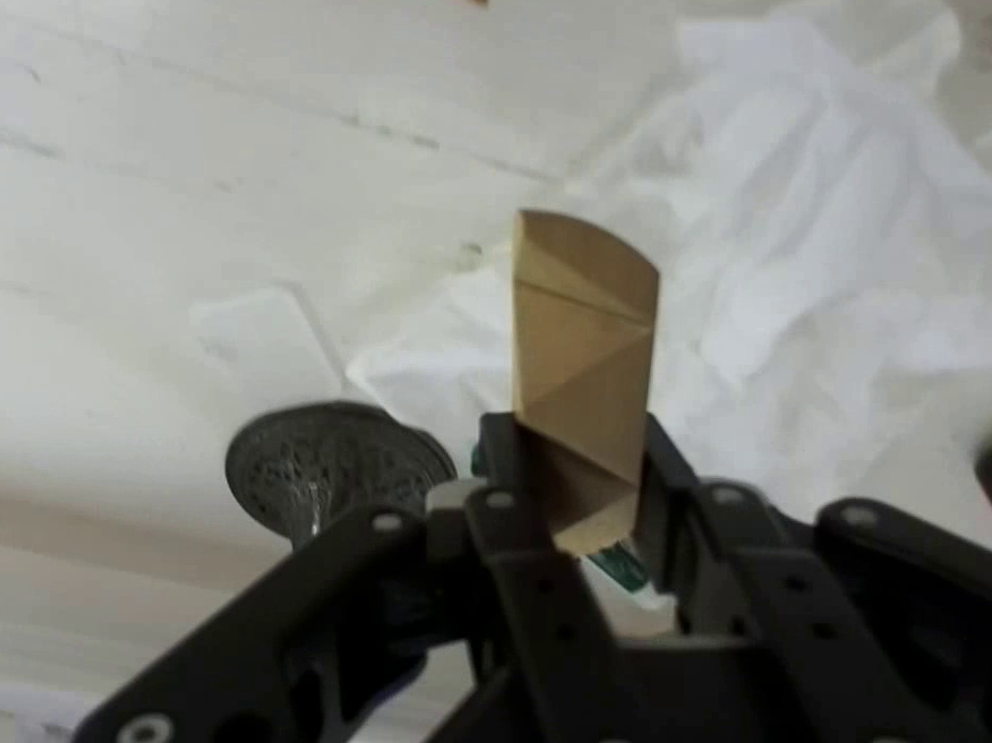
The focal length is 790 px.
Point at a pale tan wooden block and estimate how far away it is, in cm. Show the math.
Location: (587, 337)
Endpoints: (585, 222), (585, 553)
Size in the image = 553 - 222 = 331 px
Real size ≈ 6.5 cm
Distance = focal length * real size / size in the image = 790 * 6.5 / 331 = 15.5 cm
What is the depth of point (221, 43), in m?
0.199
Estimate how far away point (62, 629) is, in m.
0.351
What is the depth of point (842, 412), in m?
0.270
